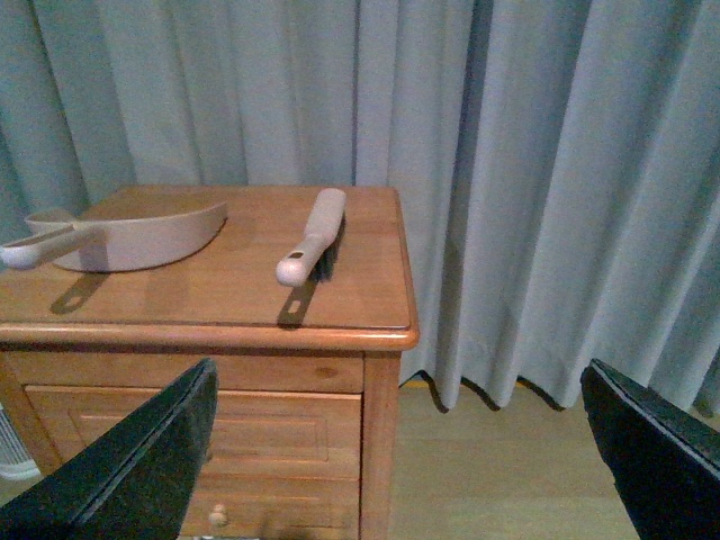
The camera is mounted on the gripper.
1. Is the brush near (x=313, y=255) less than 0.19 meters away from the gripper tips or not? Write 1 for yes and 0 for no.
0
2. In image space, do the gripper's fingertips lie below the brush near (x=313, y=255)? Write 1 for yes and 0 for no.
1
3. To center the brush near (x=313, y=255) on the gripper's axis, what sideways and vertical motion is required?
0.052 meters to the left and 0.127 meters down
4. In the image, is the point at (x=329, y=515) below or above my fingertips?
below
